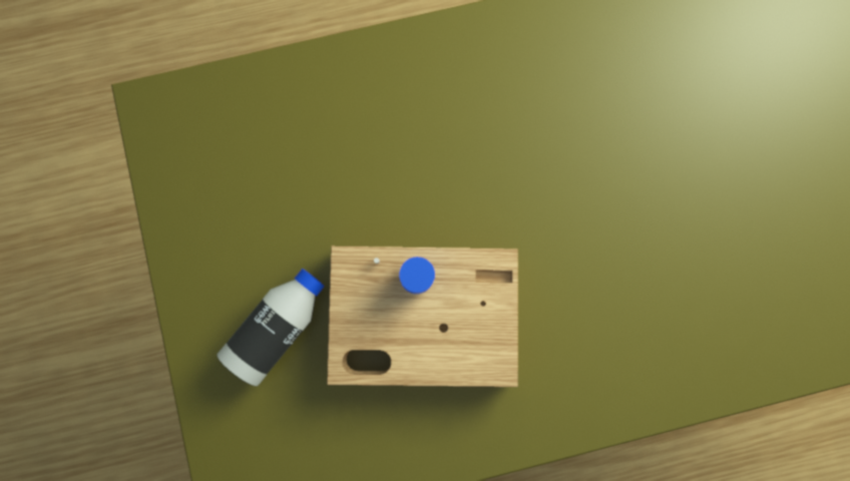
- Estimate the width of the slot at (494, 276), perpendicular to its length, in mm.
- 14 mm
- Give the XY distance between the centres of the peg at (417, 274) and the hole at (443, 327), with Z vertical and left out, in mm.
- 58 mm
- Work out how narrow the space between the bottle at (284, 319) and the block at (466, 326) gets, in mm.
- 8 mm
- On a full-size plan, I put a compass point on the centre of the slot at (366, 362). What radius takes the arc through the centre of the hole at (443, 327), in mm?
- 85 mm
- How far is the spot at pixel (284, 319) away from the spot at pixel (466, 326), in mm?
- 185 mm
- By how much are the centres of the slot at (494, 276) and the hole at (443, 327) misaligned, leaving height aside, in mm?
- 74 mm
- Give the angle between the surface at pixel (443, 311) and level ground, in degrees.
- 0°
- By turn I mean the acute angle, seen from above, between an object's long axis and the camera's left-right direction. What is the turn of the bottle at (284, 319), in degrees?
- 52°
